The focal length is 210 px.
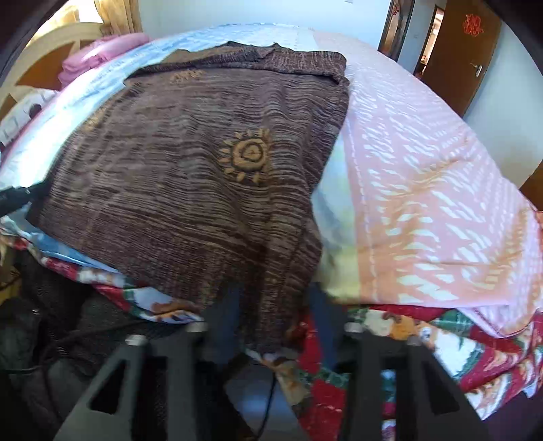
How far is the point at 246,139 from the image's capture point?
0.163m

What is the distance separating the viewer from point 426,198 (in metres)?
0.123

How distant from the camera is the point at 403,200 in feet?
0.456

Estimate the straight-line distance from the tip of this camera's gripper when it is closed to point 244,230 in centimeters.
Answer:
4.3

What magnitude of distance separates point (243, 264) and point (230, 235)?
0.77 inches

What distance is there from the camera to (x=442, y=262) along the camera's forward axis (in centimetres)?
9.8

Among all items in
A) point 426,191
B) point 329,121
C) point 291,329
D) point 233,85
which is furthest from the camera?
point 233,85

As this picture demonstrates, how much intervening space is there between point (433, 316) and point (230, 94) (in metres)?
0.273

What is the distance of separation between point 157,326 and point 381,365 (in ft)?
0.440

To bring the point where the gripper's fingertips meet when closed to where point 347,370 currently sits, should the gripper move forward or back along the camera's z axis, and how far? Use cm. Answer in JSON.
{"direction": "back", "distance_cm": 6.7}

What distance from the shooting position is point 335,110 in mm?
182

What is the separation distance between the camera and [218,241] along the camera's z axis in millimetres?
125

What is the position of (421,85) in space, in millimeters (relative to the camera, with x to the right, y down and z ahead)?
(428, -430, 371)

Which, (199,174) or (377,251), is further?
(199,174)

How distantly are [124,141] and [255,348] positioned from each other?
22.7 centimetres

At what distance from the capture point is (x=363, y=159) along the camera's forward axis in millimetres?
169

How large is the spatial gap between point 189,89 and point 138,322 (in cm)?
26.4

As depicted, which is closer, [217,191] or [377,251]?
[377,251]

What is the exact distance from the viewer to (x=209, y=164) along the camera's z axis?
0.502 feet

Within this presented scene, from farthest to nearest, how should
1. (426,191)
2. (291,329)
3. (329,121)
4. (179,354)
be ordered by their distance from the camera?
(329,121), (426,191), (291,329), (179,354)

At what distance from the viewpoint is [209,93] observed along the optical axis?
19.9 centimetres

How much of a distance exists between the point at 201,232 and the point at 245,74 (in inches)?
9.60

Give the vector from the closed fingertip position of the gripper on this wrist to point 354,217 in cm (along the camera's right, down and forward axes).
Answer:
(5.6, -4.8, 1.1)

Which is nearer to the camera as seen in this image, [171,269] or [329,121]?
[171,269]

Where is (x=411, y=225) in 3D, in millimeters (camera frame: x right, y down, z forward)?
(93, -6, 120)

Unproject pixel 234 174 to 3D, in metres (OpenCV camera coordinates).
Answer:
(-0.030, -0.045, 0.151)

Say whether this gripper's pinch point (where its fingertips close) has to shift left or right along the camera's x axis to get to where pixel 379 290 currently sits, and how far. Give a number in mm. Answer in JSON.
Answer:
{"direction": "right", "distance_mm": 60}
